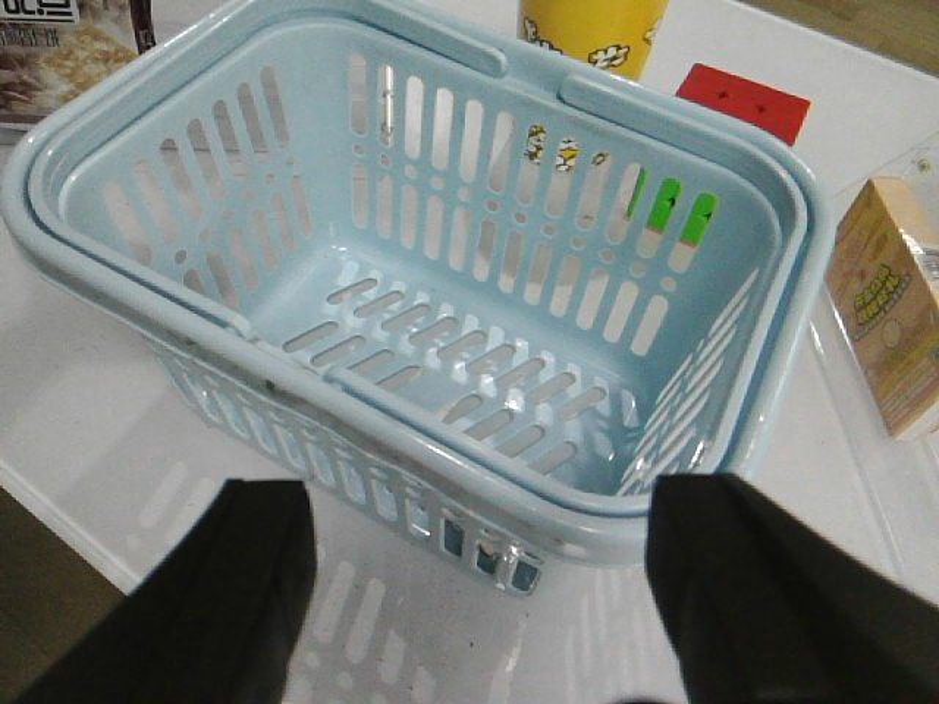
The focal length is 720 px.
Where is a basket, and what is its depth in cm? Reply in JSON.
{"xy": [493, 285], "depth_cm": 47.7}
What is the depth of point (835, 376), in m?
0.489
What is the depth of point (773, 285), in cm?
28.9
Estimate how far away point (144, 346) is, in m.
0.467
